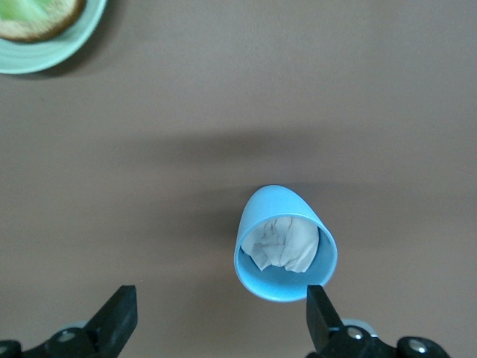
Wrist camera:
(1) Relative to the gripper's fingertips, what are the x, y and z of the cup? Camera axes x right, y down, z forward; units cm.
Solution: [3.9, 2.6, 8.7]
